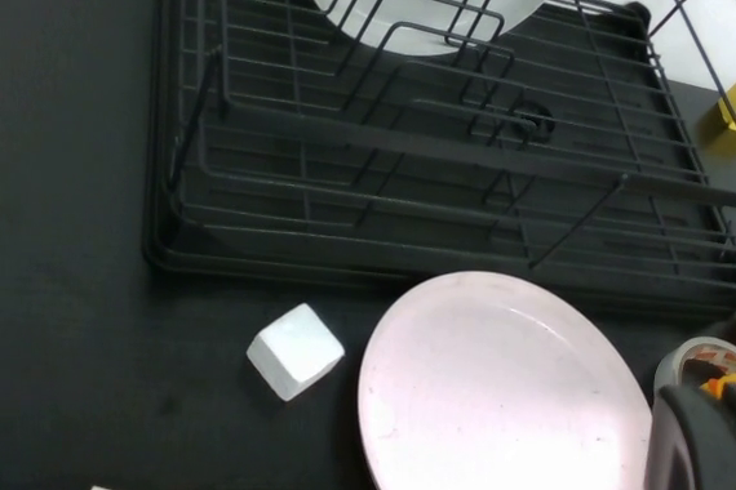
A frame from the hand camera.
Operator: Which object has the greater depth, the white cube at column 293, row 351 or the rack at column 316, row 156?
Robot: rack
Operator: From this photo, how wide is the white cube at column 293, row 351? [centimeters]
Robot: 4.1
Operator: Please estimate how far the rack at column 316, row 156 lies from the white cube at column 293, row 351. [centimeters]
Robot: 16.1
